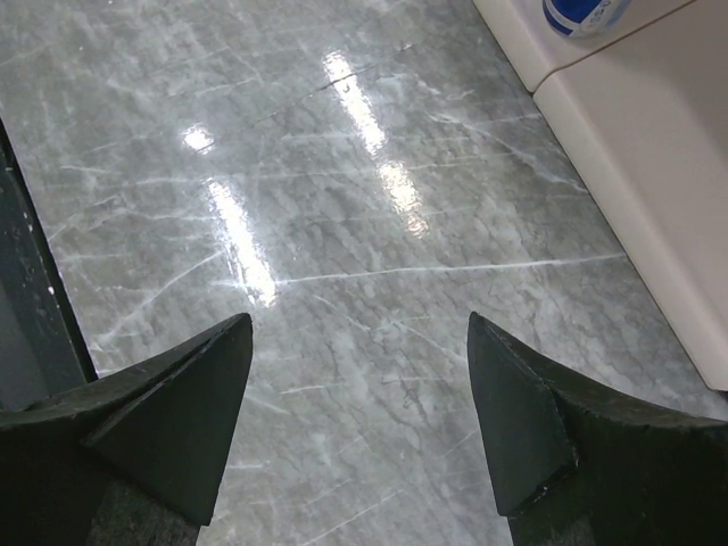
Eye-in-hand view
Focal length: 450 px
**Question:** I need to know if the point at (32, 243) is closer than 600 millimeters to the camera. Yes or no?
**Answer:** yes

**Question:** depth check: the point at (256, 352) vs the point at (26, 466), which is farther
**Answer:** Between the point at (256, 352) and the point at (26, 466), the one lying at greater depth is the point at (256, 352).

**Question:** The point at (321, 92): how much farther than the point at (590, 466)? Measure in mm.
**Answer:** Along the optical axis, the point at (321, 92) is offset behind the point at (590, 466) by 269 millimeters.

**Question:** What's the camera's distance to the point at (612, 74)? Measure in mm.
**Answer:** The point at (612, 74) has a depth from the camera of 293 millimeters.

